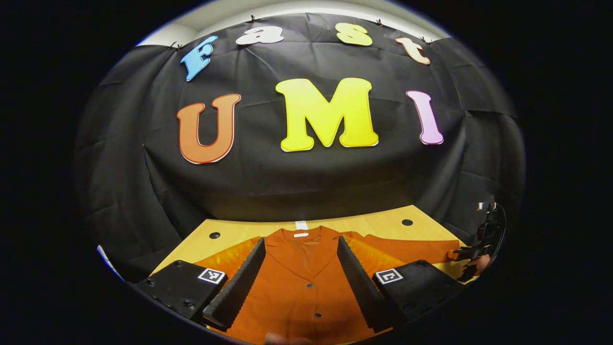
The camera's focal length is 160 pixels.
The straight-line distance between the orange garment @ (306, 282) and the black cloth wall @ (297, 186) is 14.6 in.
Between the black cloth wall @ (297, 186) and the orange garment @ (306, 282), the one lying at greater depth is the black cloth wall.
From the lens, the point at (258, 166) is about 20.9 in away.
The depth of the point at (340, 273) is 13.1 in.
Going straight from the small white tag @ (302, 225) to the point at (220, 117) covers 23.5 in.
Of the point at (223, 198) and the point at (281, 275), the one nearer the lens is the point at (281, 275).
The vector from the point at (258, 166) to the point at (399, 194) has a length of 24.1 in.
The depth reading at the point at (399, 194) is 23.4 in.
